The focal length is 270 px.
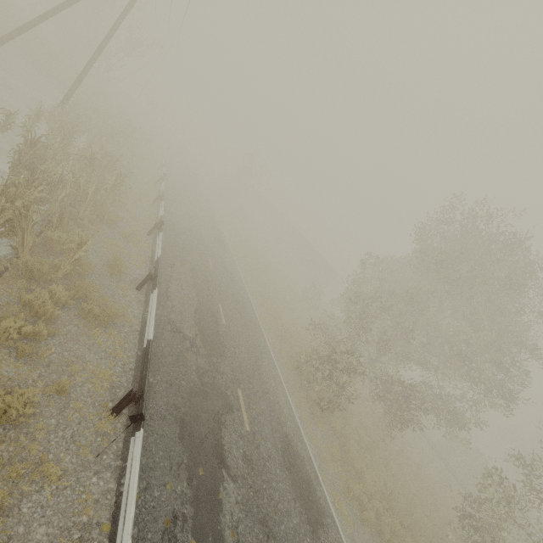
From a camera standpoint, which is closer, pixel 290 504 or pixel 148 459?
pixel 148 459

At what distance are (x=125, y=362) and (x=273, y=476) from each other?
17.8 feet

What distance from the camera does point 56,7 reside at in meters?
13.3

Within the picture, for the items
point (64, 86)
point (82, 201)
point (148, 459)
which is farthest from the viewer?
point (64, 86)

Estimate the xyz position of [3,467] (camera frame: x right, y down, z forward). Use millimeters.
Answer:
(-4179, 3066, 4238)

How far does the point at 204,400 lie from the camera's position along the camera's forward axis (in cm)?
819

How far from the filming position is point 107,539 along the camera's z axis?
14.8 ft

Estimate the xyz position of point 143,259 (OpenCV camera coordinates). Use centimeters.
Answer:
(-558, -54, 1188)

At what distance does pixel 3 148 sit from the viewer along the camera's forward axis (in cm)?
1084

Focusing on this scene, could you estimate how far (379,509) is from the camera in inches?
453

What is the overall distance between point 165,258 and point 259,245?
79.8 ft

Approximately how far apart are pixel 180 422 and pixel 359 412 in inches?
614

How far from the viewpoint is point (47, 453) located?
15.6 feet

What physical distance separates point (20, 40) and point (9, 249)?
26721 mm

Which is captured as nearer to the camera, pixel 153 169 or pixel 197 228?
pixel 197 228

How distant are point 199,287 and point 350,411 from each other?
42.4 ft

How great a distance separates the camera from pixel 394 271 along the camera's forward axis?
2278cm

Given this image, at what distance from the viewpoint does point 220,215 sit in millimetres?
33188

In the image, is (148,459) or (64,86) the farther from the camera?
(64,86)

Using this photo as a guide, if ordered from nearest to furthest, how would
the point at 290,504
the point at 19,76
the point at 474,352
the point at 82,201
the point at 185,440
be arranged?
1. the point at 185,440
2. the point at 290,504
3. the point at 82,201
4. the point at 474,352
5. the point at 19,76

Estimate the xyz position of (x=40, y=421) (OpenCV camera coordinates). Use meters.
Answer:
(-4.27, 2.77, 5.02)
